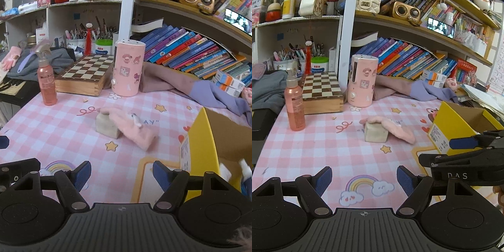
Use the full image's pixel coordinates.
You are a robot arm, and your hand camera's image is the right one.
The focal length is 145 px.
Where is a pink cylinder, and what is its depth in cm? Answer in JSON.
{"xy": [362, 81], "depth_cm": 42.1}
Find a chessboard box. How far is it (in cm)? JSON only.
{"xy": [322, 91], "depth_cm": 43.2}
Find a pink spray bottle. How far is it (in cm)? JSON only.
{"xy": [294, 105], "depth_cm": 30.0}
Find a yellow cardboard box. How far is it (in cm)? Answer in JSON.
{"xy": [459, 124], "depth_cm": 28.4}
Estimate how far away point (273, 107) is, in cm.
38.0
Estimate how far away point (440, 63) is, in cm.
67.7
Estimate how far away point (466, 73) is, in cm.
77.3
